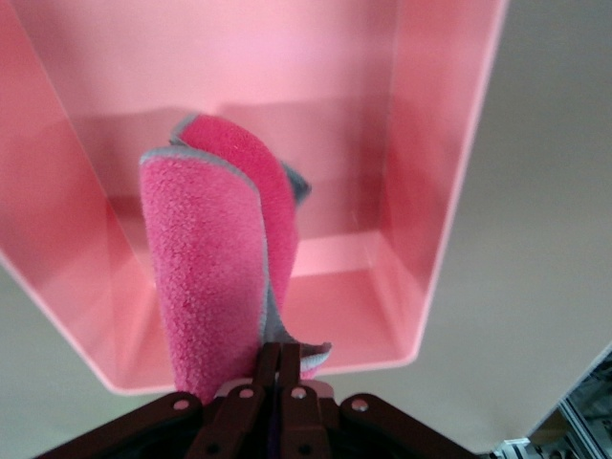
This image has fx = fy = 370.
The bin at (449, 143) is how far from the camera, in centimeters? About 19.6cm.
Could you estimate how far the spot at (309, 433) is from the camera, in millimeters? Its depth is about 92mm.
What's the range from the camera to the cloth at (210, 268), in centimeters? Roughly 17.1cm from the viewpoint.
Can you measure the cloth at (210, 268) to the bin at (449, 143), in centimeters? Roughly 13.8cm in a straight line.
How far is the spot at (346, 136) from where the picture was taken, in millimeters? About 276mm from the camera.
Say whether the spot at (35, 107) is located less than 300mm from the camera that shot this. Yes
